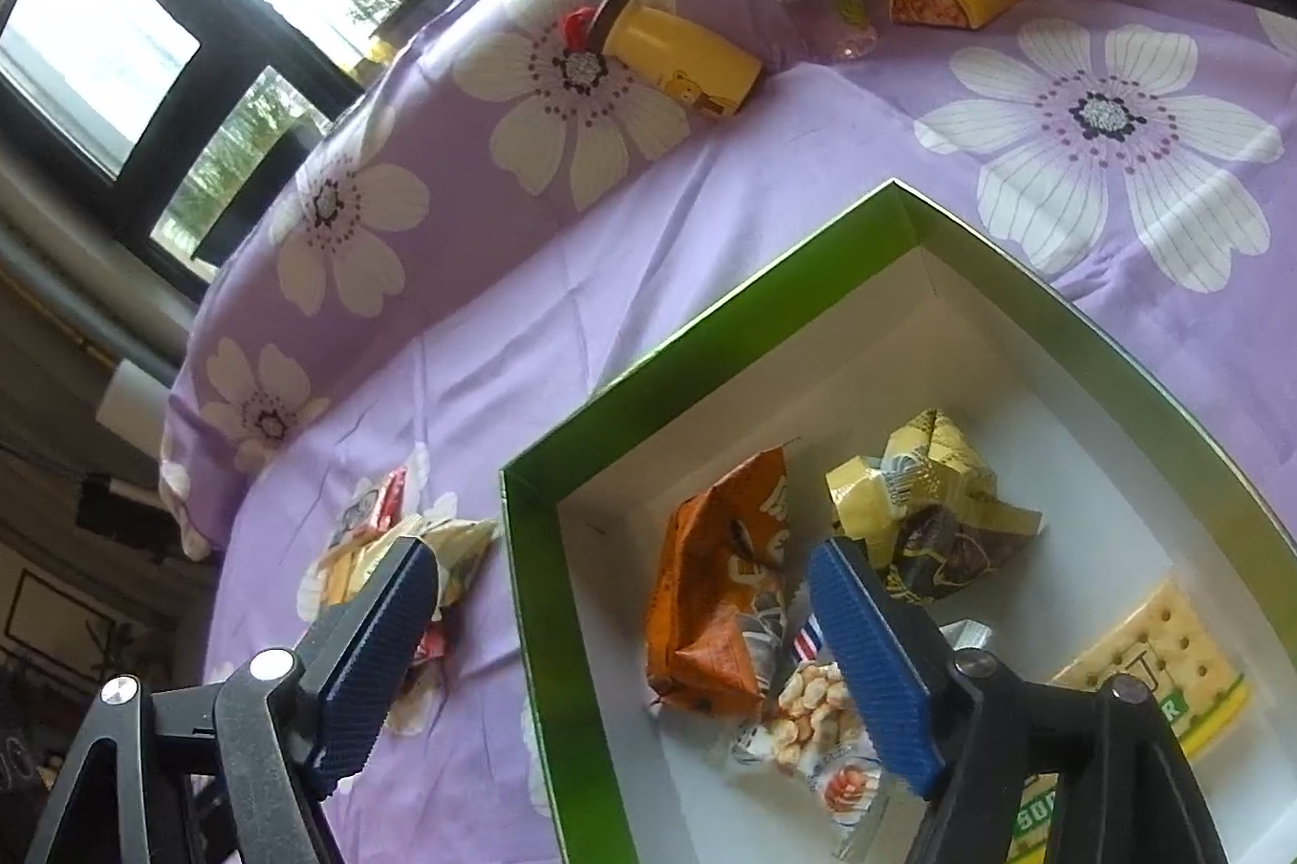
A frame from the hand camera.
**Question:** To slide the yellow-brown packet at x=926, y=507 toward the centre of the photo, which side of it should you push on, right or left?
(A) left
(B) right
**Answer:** (B)

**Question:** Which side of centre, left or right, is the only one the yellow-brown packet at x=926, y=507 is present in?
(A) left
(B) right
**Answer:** (B)

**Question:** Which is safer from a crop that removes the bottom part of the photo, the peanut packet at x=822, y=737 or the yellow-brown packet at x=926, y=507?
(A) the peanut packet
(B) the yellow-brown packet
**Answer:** (B)

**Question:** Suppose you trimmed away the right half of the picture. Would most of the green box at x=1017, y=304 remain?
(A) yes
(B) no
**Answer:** (B)

